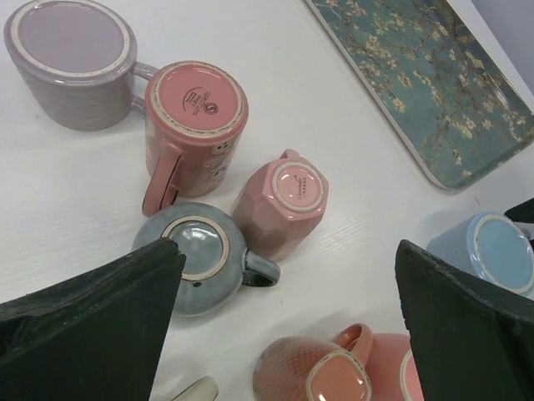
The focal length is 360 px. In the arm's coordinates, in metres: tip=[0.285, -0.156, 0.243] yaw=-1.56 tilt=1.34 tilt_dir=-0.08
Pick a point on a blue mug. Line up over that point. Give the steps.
Blue mug: at (486, 246)
Spot straight below the gripper: (220, 308)
Offset right in the picture ~ 0.279 m
Offset up in the picture ~ 0.080 m
Picture right, in the arm's axes = (cos(yaw), sin(yaw)) = (cos(-1.56), sin(-1.56)) = (0.011, -1.000)
Picture up, in the arm's axes = (-sin(yaw), cos(yaw)) = (1.000, 0.011)
Move = offset right * picture right + offset up * picture up = 0.279 * (0.011, -1.000) + 0.080 * (1.000, 0.011) = (0.083, -0.278) m
New position = tip + move = (0.285, -0.156) + (0.083, -0.278) = (0.368, -0.434) m
Length of the move = sqrt(0.083**2 + (-0.278)**2) = 0.290 m
Lined up to begin with (within 0.02 m)? 0.290 >= 0.02, so no
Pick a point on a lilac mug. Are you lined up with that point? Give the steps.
Lilac mug: at (70, 39)
Spot straight below the gripper: (220, 308)
Offset right in the picture ~ -0.159 m
Offset up in the picture ~ 0.216 m
Picture right, in the arm's axes = (cos(yaw), sin(yaw)) = (cos(-1.56), sin(-1.56)) = (0.011, -1.000)
Picture up, in the arm's axes = (-sin(yaw), cos(yaw)) = (1.000, 0.011)
Move = offset right * picture right + offset up * picture up = -0.159 * (0.011, -1.000) + 0.216 * (1.000, 0.011) = (0.214, 0.161) m
New position = tip + move = (0.285, -0.156) + (0.214, 0.161) = (0.499, 0.005) m
Length of the move = sqrt(0.214**2 + 0.161**2) = 0.268 m
Lined up (within 0.02 m)? 0.268 >= 0.02, so no
